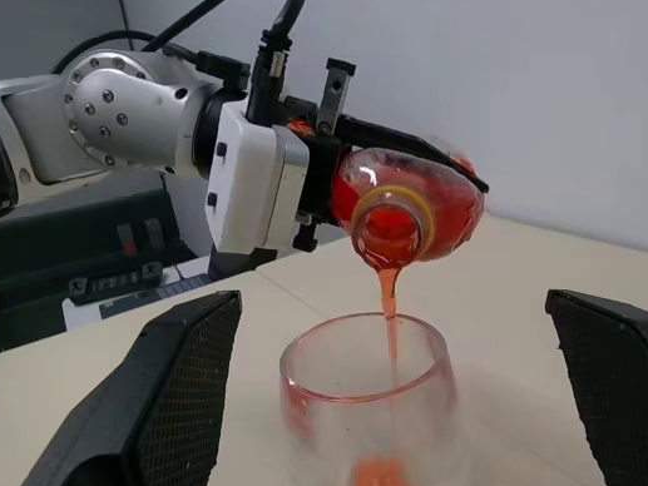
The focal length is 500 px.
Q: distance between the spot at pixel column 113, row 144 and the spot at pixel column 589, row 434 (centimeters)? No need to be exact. 25 cm
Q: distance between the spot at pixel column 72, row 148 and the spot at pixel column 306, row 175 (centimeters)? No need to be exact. 14 cm
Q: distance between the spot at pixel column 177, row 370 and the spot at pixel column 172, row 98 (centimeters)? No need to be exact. 21 cm
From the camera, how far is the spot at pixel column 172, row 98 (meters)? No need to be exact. 0.25 m
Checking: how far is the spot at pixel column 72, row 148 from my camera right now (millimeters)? 268 mm
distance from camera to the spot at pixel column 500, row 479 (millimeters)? 320 mm
